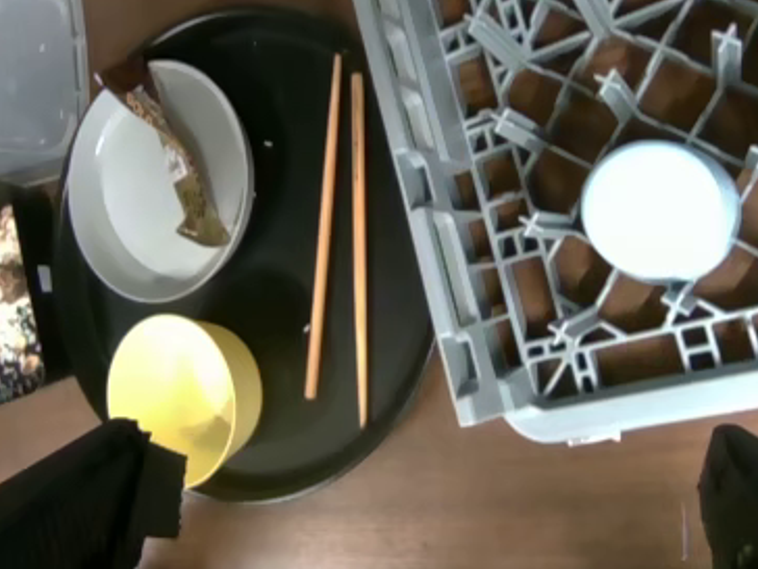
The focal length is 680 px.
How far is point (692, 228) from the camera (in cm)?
28.1
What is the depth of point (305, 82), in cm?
49.1
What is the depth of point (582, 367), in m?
0.389
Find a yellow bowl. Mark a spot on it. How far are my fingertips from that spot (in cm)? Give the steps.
Where the fingertips would meet: at (419, 458), depth ≈ 9.5 cm
Yellow bowl: at (184, 376), depth ≈ 51.2 cm
Ahead = object depth - fingertip depth = 51.2 - 9.5 = 41.7 cm
Right of the fingertips ≈ -17.9 cm
Down from the fingertips ≈ 9.2 cm
Distance = sqrt(ahead^2 + right^2 + down^2) = sqrt(41.7^2 + (-17.9)^2 + 9.2^2) = 46.3 cm
